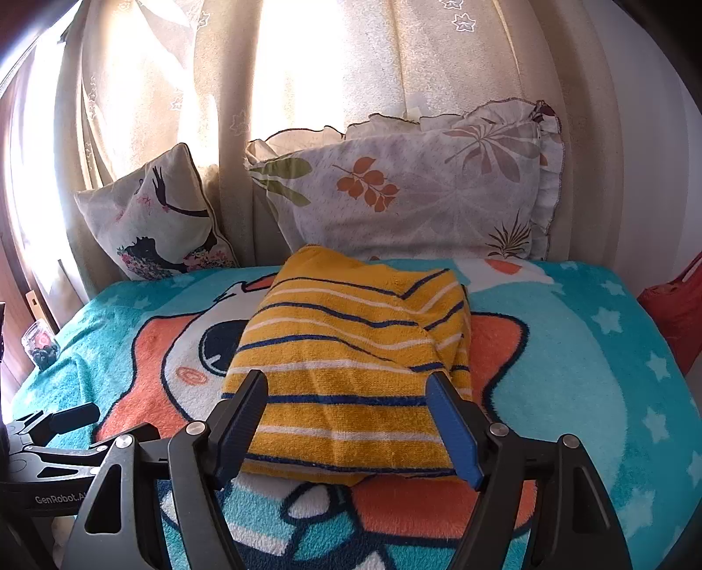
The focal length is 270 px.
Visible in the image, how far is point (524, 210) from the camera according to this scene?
32.7 centimetres

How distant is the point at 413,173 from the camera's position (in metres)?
0.32

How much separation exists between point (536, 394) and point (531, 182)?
29.6cm

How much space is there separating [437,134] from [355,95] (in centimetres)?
14.2

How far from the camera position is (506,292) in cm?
31.2

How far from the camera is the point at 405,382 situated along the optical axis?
14.4 centimetres

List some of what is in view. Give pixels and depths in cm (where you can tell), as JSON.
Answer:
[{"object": "yellow garment", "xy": [346, 350], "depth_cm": 16.4}, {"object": "teal cartoon blanket", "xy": [592, 372]}, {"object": "small jar", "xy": [41, 344]}]

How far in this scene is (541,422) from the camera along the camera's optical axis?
0.17 meters

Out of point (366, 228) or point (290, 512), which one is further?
point (366, 228)

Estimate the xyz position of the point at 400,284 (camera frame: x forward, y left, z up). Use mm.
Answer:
(247, -50, 17)

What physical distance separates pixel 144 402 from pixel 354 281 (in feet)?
0.90

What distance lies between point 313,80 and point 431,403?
44.6cm

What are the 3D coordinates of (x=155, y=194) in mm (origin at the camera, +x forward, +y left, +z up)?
(331, 310, 175)

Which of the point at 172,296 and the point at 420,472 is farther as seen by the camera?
the point at 172,296

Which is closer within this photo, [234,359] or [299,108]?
[234,359]

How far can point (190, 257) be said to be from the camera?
1.487ft

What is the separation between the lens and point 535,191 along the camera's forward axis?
0.31 metres

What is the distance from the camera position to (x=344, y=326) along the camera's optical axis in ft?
0.66
